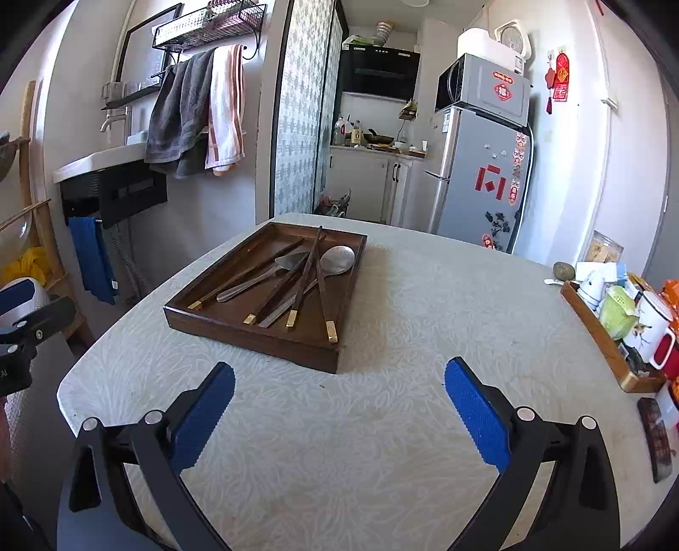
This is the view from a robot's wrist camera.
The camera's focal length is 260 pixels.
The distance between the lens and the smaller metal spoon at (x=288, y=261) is 35.2 centimeters.
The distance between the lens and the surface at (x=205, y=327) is 22.3 centimeters.
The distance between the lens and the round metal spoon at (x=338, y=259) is 36.2 centimeters.
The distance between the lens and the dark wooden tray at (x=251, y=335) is 21.4 centimeters.
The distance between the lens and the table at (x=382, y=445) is 16.0 centimeters.
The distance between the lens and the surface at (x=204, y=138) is 61.4 centimeters.
